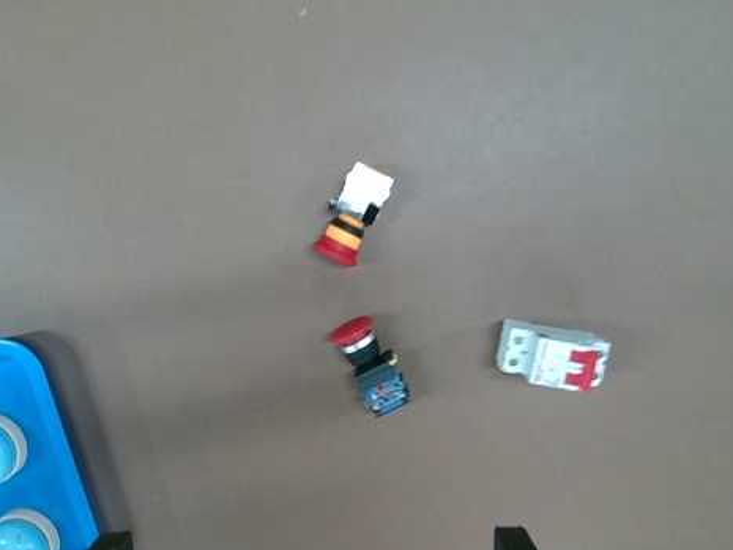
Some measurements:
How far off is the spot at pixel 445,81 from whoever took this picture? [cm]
48.7 centimetres
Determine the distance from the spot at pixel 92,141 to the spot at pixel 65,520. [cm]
34.8 centimetres
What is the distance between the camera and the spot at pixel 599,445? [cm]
52.1 centimetres
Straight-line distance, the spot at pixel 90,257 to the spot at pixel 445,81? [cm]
32.7 centimetres
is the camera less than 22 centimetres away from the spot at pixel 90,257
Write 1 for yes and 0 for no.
0
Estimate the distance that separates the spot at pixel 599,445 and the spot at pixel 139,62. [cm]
49.8 centimetres
